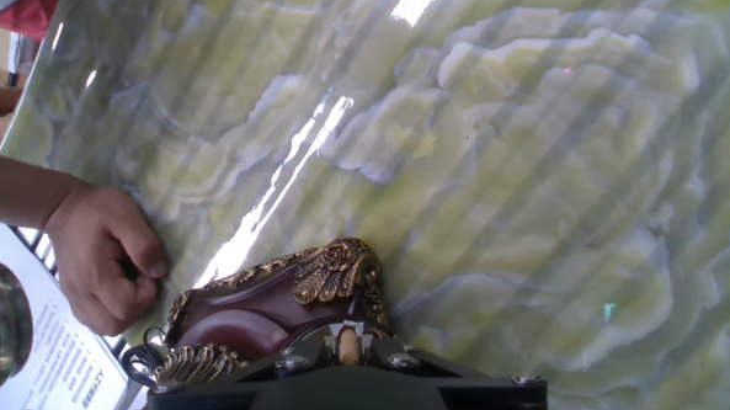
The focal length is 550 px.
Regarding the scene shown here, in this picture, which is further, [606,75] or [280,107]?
[280,107]

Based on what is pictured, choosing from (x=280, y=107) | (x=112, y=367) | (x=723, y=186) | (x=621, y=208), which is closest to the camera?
(x=723, y=186)

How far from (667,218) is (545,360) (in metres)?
0.105

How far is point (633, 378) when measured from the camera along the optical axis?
0.311 m

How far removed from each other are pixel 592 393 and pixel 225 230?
287 mm

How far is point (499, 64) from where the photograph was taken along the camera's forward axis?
1.123 feet

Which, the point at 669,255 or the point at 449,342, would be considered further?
the point at 449,342

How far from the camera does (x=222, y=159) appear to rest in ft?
1.480

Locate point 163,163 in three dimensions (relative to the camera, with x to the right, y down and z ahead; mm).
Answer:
(-176, -36, 483)

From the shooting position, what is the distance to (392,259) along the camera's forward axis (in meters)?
0.380

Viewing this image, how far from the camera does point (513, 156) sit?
339 millimetres

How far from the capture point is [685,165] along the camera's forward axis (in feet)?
0.974

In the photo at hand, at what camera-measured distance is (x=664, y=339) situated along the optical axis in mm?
303

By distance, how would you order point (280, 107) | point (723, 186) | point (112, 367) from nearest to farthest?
1. point (723, 186)
2. point (280, 107)
3. point (112, 367)

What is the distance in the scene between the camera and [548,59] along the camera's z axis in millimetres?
329

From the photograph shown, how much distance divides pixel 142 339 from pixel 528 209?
0.356 m

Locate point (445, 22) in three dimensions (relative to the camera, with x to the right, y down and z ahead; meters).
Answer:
(0.052, -0.118, 0.359)

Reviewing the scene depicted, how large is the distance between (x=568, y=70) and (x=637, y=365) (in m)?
0.169

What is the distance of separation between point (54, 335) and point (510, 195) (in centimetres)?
47.5

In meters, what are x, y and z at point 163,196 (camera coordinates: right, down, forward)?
(-0.176, -0.008, 0.484)

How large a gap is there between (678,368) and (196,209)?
1.178 ft

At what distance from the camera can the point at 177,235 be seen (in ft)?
1.563

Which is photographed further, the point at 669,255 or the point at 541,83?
the point at 541,83
